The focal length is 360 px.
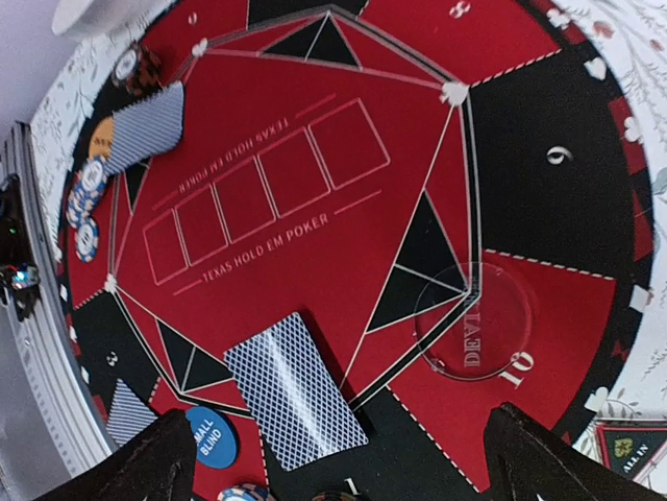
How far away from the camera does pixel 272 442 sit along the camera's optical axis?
190 millimetres

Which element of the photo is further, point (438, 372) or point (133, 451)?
point (438, 372)

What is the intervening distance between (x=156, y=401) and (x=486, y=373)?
0.23 meters

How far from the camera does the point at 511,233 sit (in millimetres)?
166

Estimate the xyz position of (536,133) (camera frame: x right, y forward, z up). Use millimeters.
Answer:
(108, 164, 62)

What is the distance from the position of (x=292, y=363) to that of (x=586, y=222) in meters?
0.18

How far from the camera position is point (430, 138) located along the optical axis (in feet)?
0.60

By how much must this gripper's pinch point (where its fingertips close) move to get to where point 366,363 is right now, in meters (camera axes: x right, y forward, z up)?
(0.015, 0.092, -0.010)

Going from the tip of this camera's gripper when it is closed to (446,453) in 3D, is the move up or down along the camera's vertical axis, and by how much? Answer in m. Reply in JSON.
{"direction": "down", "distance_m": 0.060}

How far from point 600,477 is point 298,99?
0.748ft

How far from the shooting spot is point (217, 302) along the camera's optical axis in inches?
8.58

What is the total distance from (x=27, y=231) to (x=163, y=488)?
42.6cm

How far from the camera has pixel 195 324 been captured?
22.3 centimetres

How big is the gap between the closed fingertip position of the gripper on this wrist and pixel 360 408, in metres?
0.10

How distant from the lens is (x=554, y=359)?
0.504 feet

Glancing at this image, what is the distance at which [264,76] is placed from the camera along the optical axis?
0.723 feet

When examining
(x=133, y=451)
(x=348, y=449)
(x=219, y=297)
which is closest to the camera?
(x=133, y=451)

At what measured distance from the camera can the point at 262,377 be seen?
7.71 inches

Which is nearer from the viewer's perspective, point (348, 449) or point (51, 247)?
point (348, 449)

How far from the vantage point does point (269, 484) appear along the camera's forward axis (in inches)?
7.79

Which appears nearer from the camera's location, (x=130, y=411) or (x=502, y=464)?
(x=502, y=464)

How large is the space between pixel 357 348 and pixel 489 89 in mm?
162

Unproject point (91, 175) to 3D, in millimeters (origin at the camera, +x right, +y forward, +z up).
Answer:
(-215, 259, 64)

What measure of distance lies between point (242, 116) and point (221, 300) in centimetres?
12.2

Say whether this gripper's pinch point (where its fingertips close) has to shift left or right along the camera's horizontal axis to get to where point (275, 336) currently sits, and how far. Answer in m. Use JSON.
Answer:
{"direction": "left", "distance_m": 0.035}

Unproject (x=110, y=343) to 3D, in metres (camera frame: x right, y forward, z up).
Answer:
(-0.189, 0.252, -0.081)

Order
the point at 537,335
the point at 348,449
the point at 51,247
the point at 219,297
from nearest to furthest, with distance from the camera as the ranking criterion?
the point at 537,335 → the point at 348,449 → the point at 219,297 → the point at 51,247
